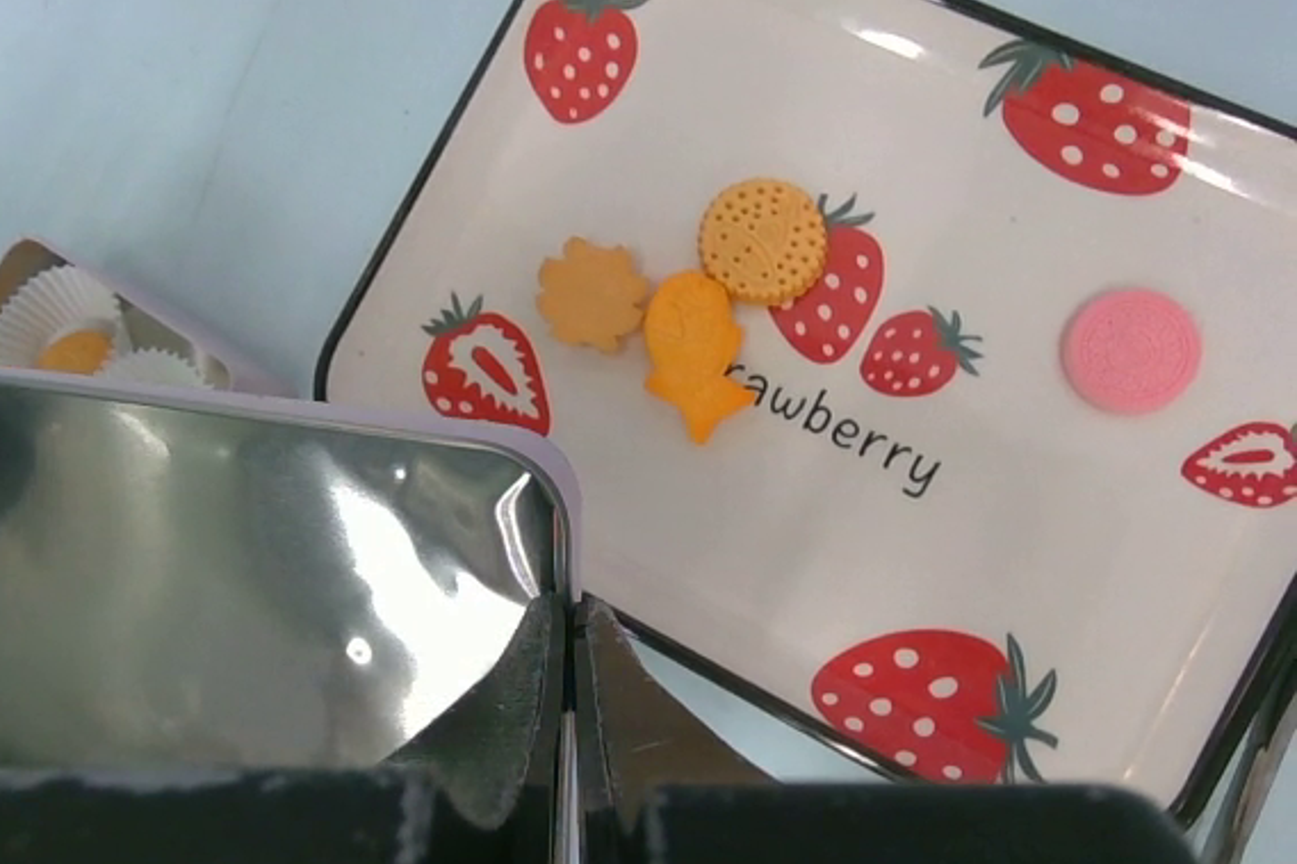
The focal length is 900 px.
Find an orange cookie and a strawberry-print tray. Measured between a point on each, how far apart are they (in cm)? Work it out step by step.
Orange cookie: pixel (762, 231), depth ≈ 33.2 cm
Strawberry-print tray: pixel (981, 573), depth ≈ 32.2 cm
Difference in the image plane ≈ 14.9 cm
Depth difference = 33.2 - 32.2 = 1.0 cm
Distance = √(difference in the image plane² + depth difference²) = √(14.9² + 1.0²) = 14.9 cm
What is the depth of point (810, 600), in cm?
33.0
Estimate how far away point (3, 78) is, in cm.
40.2
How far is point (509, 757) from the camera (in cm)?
8.3
